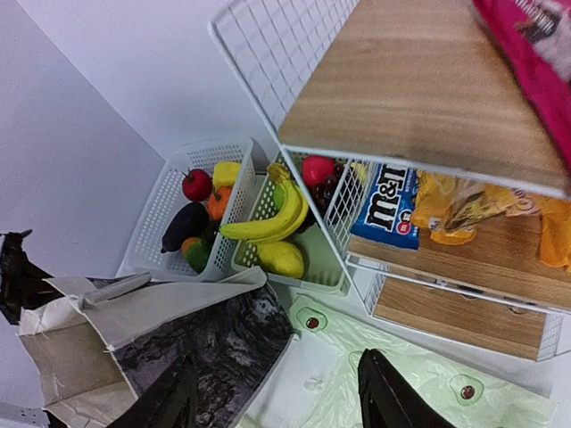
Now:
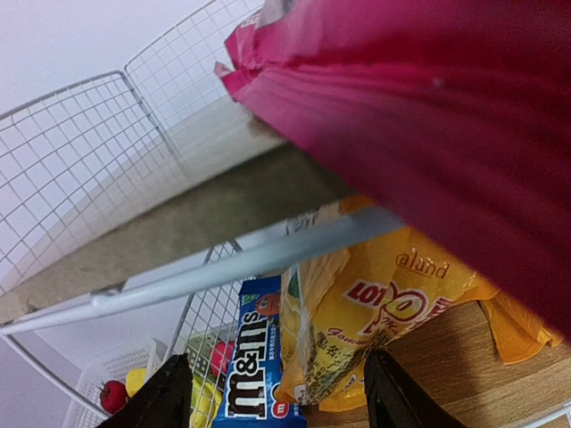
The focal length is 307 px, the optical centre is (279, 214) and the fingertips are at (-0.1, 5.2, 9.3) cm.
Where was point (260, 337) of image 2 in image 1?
[400, 172]
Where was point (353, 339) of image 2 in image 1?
[499, 208]
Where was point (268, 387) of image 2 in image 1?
[399, 210]
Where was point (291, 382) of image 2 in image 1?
[429, 213]
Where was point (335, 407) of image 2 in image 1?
[438, 239]
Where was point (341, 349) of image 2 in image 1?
[490, 209]
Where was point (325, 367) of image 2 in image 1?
[475, 215]
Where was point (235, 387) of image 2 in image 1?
[375, 203]
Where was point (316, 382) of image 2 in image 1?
[459, 220]
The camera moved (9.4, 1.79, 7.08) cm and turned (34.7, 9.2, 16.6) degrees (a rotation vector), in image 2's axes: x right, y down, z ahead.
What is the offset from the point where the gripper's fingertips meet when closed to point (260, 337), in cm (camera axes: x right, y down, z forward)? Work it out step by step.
Match in image 1: (400, 172)
Lens distortion: too large to triangulate
Depth by eye ≈ 20.5 cm
Right of the camera ≈ -1.4 cm
Down from the camera ≈ 8.7 cm
Offset = (right, down, depth) − fingertips = (-1.4, 8.7, 20.5) − (-0.1, 5.2, 9.3) = (-1.3, 3.5, 11.2) cm
Between the fingers? no
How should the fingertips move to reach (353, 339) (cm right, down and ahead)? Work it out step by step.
Match in image 1: (499, 208)
Lens distortion: too large to triangulate
Depth by eye ≈ 9.1 cm
Right of the camera ≈ 2.4 cm
Down from the camera ≈ 4.0 cm
Offset = (right, down, depth) − fingertips = (2.4, 4.0, 9.1) − (-0.1, 5.2, 9.3) = (2.5, -1.2, -0.2) cm
Between the fingers? maybe
